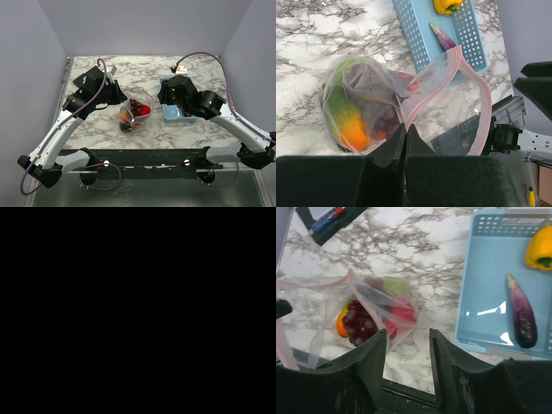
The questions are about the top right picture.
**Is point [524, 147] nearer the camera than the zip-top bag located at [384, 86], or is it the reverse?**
the zip-top bag located at [384, 86]

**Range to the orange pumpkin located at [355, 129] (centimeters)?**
25.2 cm

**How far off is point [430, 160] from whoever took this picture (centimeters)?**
3.3 cm

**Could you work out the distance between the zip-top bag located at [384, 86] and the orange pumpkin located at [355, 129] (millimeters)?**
77 mm

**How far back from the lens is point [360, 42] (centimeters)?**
40.1 cm

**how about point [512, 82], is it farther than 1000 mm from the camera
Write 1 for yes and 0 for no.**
0

